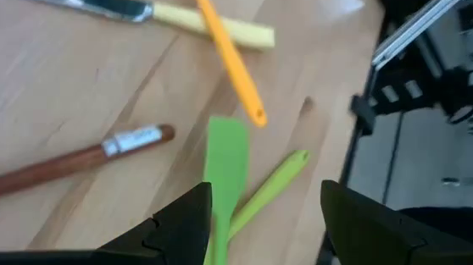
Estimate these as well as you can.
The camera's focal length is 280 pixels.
[request] How far left or right of the fingertips is the brown spoon seen at 59,167?
(1) right 10 cm (2) left 10 cm
[reply] (2) left 10 cm
[request] Determine if the end effector, advanced 1.5 cm along its pointing direction, would still be short of the brown spoon seen at 59,167.
(1) Yes (2) No
[reply] (1) Yes
